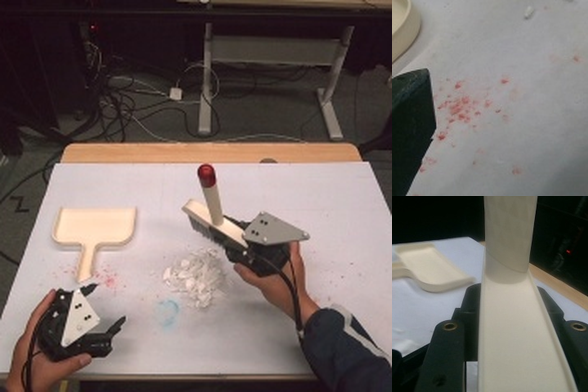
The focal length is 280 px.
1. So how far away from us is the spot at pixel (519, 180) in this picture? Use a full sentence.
From the lens, the spot at pixel (519, 180) is about 13.6 centimeters away.
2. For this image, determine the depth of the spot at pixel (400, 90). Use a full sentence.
In camera coordinates, the spot at pixel (400, 90) has a depth of 9.1 centimeters.
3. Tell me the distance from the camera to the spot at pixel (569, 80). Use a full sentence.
From where the picture was taken, the spot at pixel (569, 80) is about 15.5 centimeters away.
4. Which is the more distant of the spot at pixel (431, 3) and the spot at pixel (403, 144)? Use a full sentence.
Seen from the camera, of the spot at pixel (431, 3) and the spot at pixel (403, 144) the further one is the spot at pixel (431, 3).
